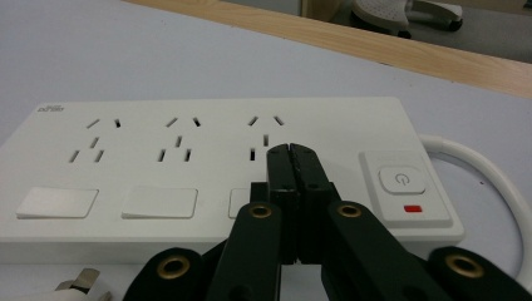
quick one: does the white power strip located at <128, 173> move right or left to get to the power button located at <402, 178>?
right

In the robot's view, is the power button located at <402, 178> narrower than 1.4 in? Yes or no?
Yes.

